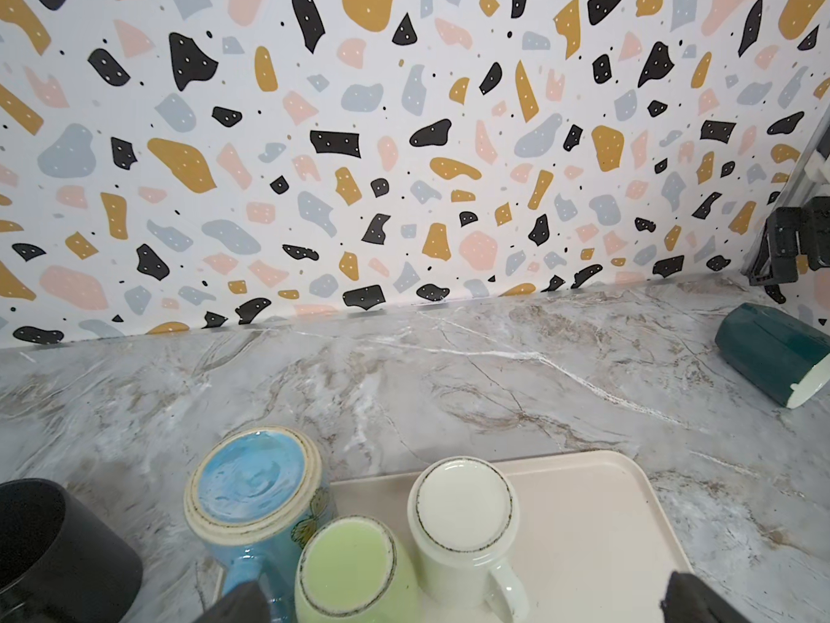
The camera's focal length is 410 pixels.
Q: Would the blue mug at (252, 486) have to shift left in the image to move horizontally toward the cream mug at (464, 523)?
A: No
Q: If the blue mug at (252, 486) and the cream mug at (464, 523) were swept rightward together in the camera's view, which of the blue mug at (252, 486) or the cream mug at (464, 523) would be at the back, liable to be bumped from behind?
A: The blue mug
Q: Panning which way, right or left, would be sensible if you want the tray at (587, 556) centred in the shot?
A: Right
